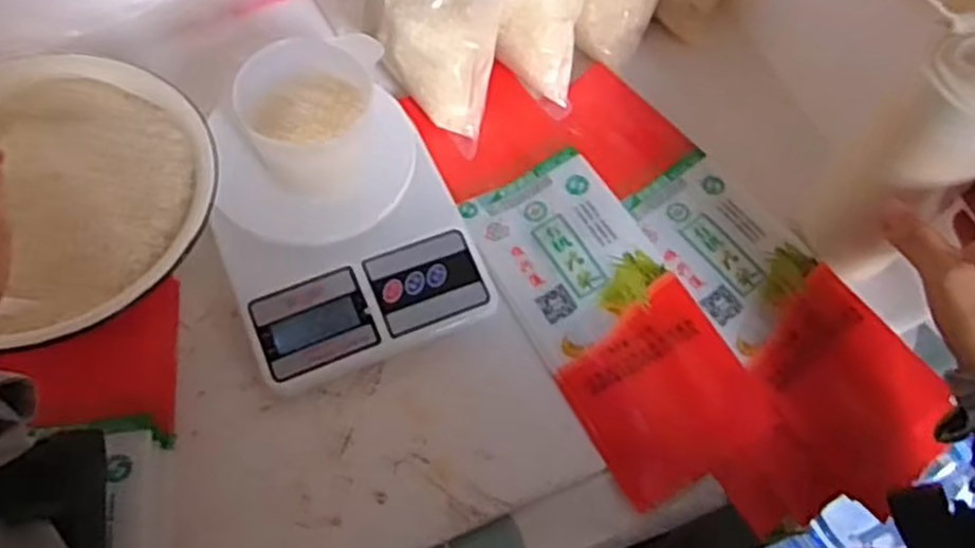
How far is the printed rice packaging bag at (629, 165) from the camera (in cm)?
52.6
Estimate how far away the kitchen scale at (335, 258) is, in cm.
51.9
